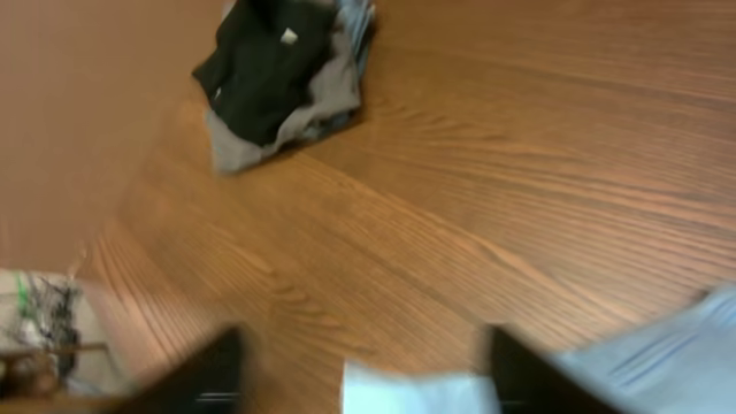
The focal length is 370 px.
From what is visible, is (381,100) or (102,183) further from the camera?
(102,183)

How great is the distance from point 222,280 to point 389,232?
27.0cm

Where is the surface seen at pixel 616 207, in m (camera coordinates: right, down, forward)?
(0.237, 0.002, 0.349)

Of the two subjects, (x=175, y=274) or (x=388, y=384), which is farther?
(x=175, y=274)

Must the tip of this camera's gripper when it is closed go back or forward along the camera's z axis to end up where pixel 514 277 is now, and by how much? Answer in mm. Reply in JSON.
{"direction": "forward", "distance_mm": 274}

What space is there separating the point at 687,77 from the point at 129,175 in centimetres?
90.4

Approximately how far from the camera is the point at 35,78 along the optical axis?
0.615m

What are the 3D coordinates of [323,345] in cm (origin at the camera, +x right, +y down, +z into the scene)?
(-4.8, 16.5, 43.7)

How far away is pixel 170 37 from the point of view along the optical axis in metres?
0.722

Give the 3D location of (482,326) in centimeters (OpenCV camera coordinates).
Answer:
(11.6, 11.9, 36.6)

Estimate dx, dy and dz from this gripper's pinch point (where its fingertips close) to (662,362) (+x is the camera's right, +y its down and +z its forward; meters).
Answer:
(0.238, 0.091, 0.200)

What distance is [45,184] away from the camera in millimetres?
681

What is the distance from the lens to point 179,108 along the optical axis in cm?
77.6

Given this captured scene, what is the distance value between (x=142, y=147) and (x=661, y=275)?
862mm

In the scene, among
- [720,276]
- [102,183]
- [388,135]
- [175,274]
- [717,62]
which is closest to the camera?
[720,276]

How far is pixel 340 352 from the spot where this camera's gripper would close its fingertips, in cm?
35.6

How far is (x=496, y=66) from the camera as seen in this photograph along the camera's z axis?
0.462 metres

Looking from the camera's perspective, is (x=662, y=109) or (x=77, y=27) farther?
(x=77, y=27)

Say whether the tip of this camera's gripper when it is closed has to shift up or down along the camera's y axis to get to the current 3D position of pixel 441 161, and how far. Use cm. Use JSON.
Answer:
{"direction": "up", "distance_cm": 8.8}

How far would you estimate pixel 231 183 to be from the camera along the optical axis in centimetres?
61.5

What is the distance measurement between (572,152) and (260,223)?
1.360ft

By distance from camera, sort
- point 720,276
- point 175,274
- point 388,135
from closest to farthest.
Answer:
1. point 720,276
2. point 388,135
3. point 175,274

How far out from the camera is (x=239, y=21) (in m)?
0.503

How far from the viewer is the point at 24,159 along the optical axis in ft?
2.122

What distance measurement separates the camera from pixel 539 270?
36.0 centimetres

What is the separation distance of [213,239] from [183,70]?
39.6 cm

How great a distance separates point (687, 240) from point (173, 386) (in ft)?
1.310
